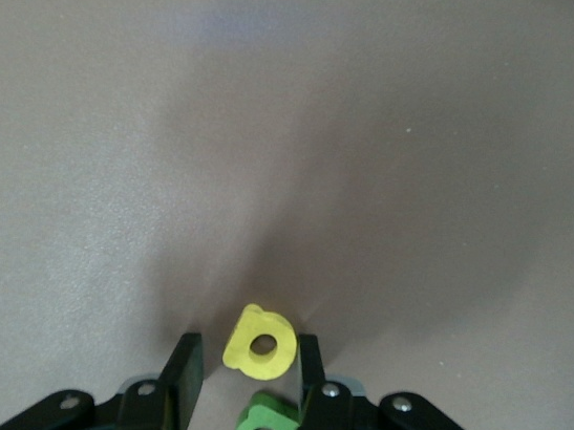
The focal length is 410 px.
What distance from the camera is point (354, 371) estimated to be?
164mm

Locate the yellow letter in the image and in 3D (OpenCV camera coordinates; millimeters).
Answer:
[258,343], at (-11, 50, 157)

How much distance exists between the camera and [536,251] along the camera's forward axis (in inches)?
6.38

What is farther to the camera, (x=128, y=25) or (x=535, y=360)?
(x=535, y=360)

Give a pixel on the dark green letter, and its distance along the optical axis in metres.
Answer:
[264,429], 0.163 metres

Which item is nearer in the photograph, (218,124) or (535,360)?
(218,124)

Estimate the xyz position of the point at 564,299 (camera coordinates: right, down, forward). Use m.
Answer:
(0.112, 0.034, 0.166)

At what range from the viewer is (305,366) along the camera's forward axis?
0.435ft

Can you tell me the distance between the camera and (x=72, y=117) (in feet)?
0.468

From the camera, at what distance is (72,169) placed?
145 mm

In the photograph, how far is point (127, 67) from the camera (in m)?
0.142

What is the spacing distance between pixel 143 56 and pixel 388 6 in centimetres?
8.9

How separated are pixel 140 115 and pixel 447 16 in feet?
0.384

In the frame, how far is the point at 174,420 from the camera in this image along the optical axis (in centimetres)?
12.3

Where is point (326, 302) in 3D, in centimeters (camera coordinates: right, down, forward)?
(1.5, 3.4, 15.9)

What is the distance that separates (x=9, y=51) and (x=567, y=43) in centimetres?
20.2

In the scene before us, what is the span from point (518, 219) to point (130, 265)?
151mm

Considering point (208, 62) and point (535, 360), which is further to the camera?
point (535, 360)

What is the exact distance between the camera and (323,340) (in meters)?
0.161
